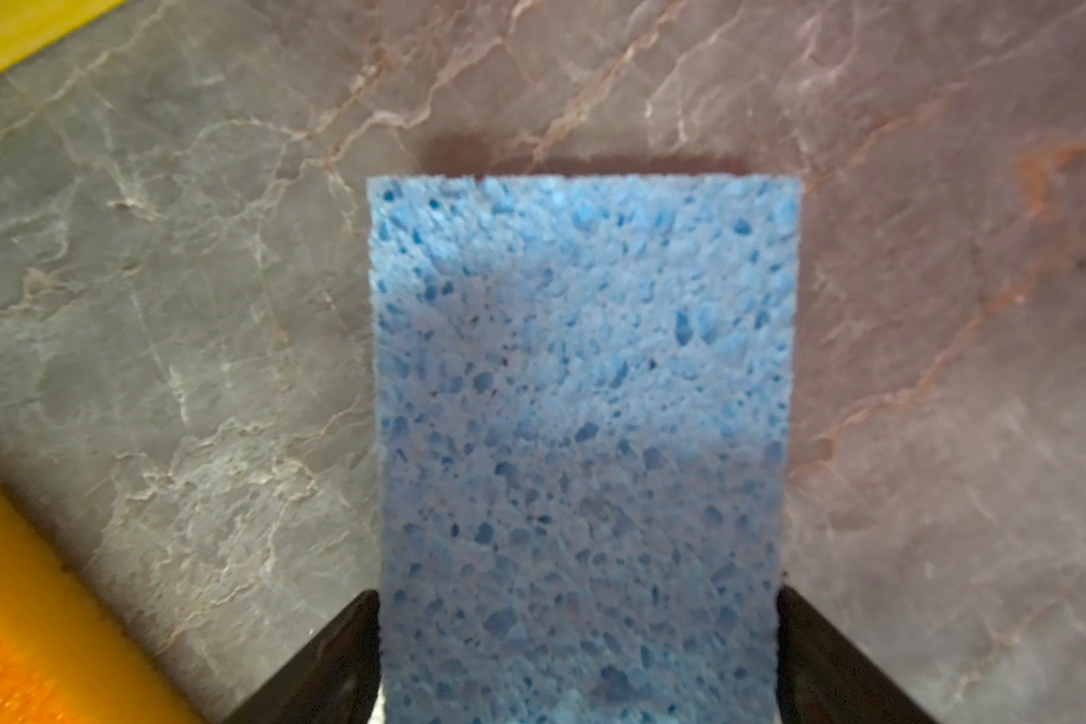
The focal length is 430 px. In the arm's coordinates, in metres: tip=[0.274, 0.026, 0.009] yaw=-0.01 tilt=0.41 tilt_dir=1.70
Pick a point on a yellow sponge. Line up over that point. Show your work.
Yellow sponge: pixel (66, 696)
Spot straight below the gripper: (571, 614)
Offset right in the image ≈ -0.102 m
Offset up in the image ≈ -0.011 m
Image right, in the arm's axes = (cos(yaw), sin(yaw)) = (cos(-0.01), sin(-0.01)) = (1.000, -0.010)
Image up, in the arm's axes = (-sin(yaw), cos(yaw)) = (0.010, 1.000)
Move = offset right × image right + offset up × image up = -0.102 × (1.000, -0.010) + (-0.011) × (0.010, 1.000) = (-0.102, -0.010) m
Target = tip + move = (0.274, 0.026) + (-0.102, -0.010) = (0.172, 0.016) m
Distance to move = √((-0.102)² + (-0.010)²) = 0.102 m
Lined up before moving (within 0.02 m)? 0.102 ≥ 0.02, so no
